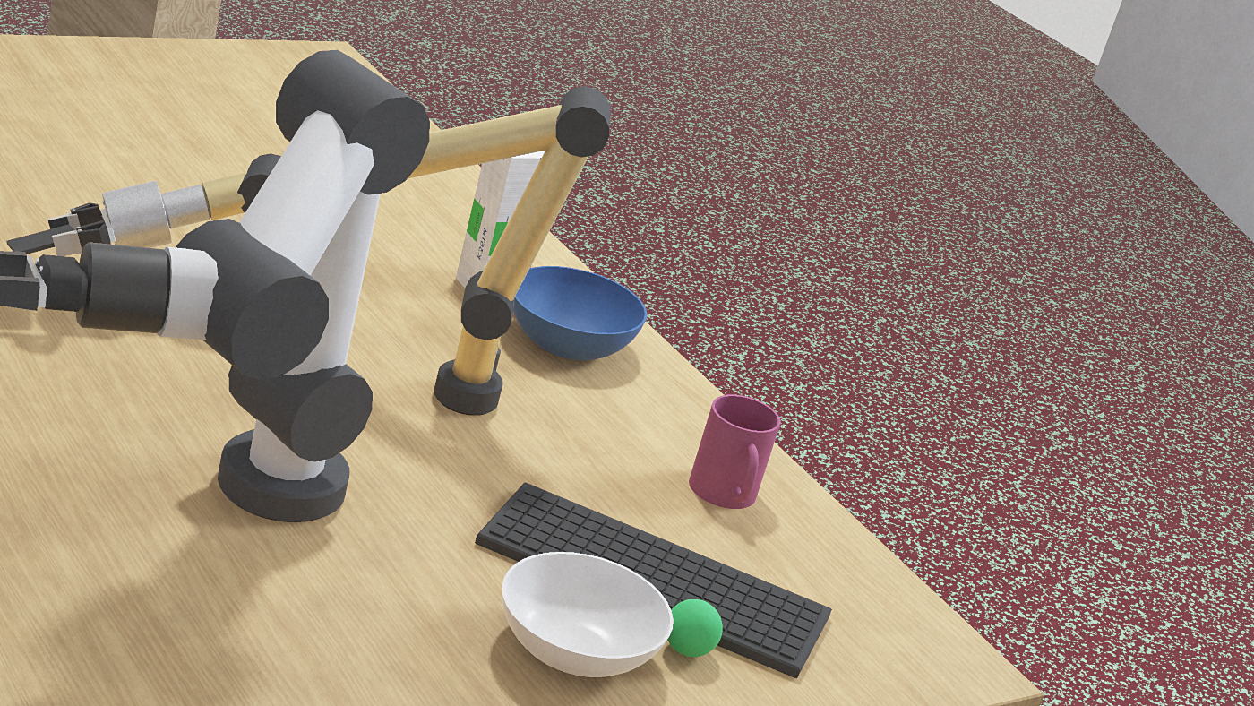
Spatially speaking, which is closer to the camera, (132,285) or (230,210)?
(132,285)

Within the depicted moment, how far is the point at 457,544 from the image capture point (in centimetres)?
211.0

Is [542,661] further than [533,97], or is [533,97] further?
[533,97]

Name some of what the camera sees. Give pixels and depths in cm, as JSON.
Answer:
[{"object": "tile", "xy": [37, 240], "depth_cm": 228.2}, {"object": "mug", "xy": [734, 452], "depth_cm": 227.3}]

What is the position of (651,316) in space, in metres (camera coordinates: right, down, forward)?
(0.058, -0.085, 4.793)

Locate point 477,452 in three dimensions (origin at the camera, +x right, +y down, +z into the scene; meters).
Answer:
(-0.166, 0.110, 2.281)

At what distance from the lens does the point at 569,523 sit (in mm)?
2165

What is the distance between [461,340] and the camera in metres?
2.330

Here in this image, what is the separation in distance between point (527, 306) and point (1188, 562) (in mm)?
2301

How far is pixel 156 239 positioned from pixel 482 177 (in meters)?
0.452

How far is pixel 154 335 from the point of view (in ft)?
7.648

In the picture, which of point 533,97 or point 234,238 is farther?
point 533,97

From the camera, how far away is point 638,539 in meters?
2.173

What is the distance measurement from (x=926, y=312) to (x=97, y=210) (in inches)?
125.16

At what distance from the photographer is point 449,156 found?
2251mm

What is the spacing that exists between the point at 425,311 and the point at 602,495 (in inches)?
16.31

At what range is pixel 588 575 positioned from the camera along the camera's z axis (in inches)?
80.72

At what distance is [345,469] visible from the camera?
2115mm
